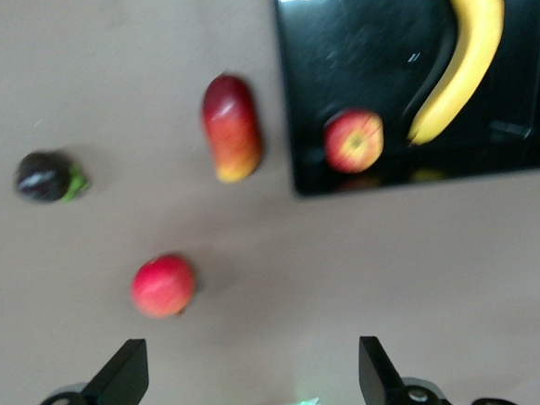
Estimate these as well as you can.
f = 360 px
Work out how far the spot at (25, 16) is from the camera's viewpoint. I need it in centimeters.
40.1 centimeters
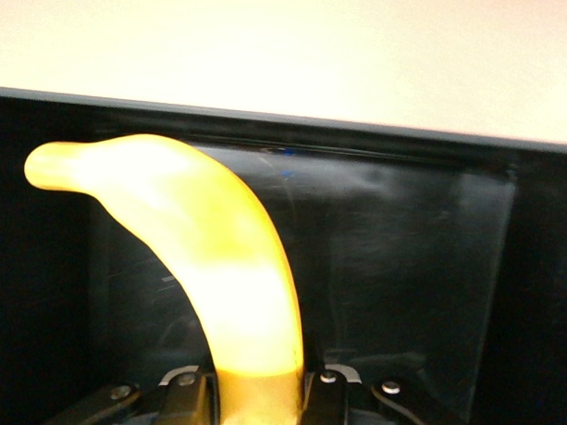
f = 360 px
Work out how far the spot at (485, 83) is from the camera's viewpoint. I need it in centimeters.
24.5 centimeters
